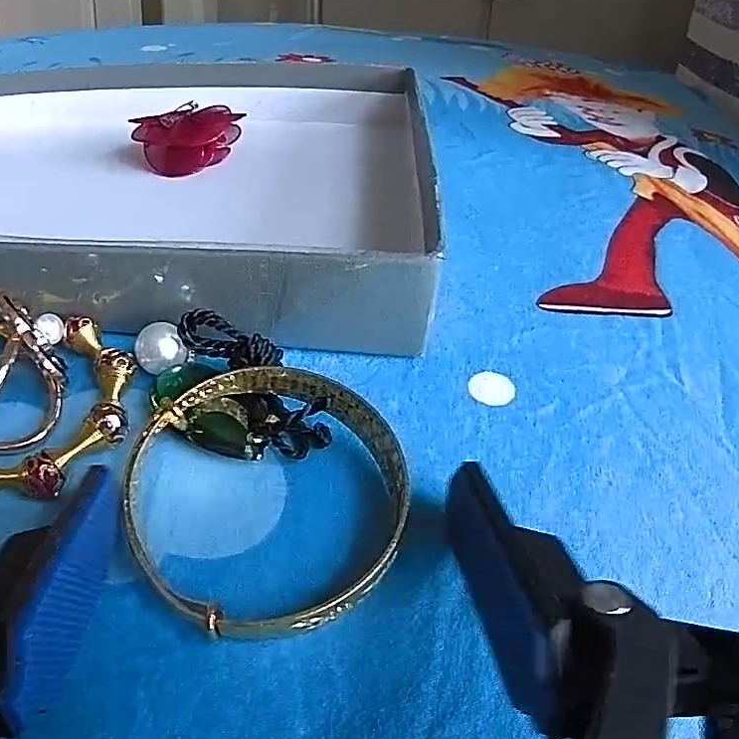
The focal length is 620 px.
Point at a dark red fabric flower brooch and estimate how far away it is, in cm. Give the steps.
Position in the image: (187, 137)
Edges: (143, 152), (238, 123)
Size in pixels = √((238 - 143)² + (152 - 123)²) = 99 px
True size ≈ 4.0 cm
Distance from the camera = focal length · true size / size in pixels = 620 · 4.0 / 99 = 25.1 cm
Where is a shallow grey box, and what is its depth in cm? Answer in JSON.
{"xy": [331, 299], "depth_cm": 15.2}
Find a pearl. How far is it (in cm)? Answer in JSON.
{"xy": [160, 348], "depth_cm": 15.1}
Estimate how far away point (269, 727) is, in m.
0.089
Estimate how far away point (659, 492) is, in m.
0.124
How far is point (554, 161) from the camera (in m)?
0.271
